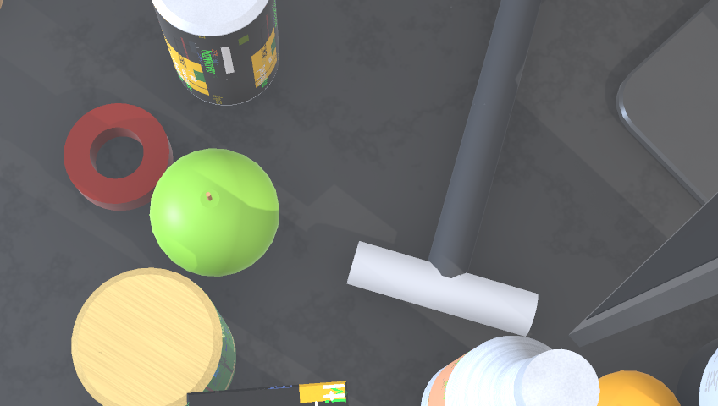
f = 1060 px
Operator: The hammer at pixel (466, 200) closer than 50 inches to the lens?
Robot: yes
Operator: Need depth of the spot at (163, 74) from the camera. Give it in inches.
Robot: 26.3
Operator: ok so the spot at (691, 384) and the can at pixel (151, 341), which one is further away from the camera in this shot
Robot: spot at (691, 384)
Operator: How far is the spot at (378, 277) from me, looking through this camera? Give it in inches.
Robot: 24.4
